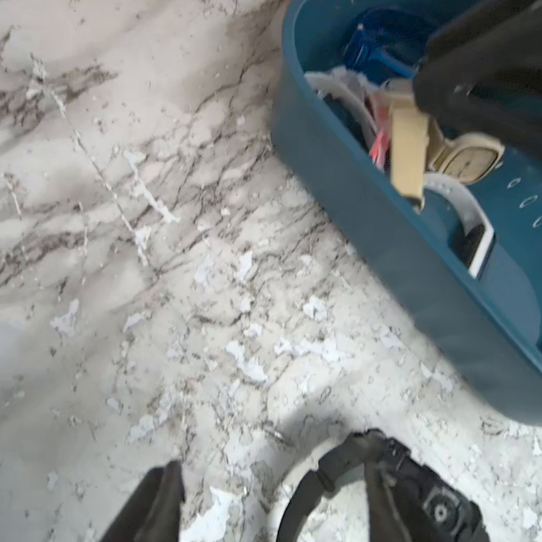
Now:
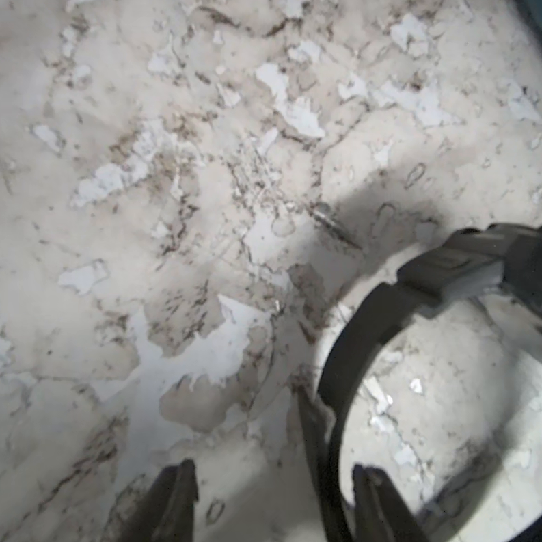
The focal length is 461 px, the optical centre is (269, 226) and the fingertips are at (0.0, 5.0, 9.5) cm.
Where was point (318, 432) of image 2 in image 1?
out of view
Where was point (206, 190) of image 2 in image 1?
[200, 422]
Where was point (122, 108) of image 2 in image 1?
[152, 381]
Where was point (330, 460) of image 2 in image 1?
out of view
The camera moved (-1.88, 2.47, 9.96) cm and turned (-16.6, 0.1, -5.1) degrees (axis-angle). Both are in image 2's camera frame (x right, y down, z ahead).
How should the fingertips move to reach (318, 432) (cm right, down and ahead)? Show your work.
In image 1: out of view, so can't triangulate
Depth ≈ 10.2 cm
Right of the camera ≈ 1.1 cm
Down from the camera ≈ 4.3 cm
From the fingertips = (right, down, depth) - fingertips = (1.1, 4.3, 10.2) - (0.0, 5.0, 9.5) = (1.1, -0.7, 0.7) cm
If I closed now, would that point be between the fingertips? maybe
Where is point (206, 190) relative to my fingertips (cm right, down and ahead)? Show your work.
In image 1: (200, 422)
Lens distortion: small, but non-square pixels can throw off triangulation
Depth ≈ 11.1 cm
Right of the camera = (x - centre x) × depth / focal length = (206 - 269) × 11.1 / 461 = -1.5 cm
Down from the camera = (y - centre y) × depth / focal length = (190 - 226) × 11.1 / 461 = -0.9 cm
From the fingertips = (right, down, depth) - fingertips = (-1.5, -0.9, 11.1) - (0.0, 5.0, 9.5) = (-1.5, -5.9, 1.6) cm
If I closed now, would that point be between the fingertips? no
